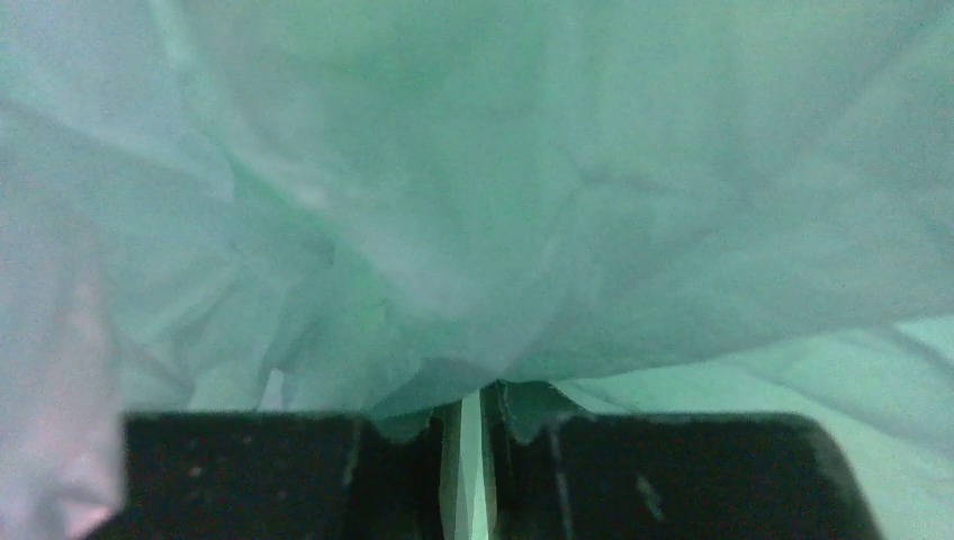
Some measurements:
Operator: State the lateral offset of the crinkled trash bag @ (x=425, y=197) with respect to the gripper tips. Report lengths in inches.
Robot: Probably 0.6 inches to the left.
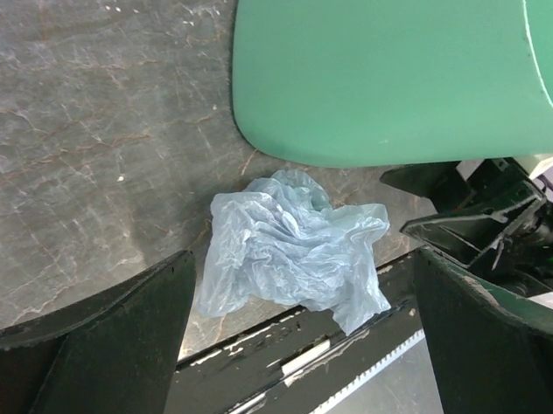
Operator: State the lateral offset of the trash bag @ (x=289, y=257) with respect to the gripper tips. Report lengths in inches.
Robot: Probably 0.4 inches to the left.
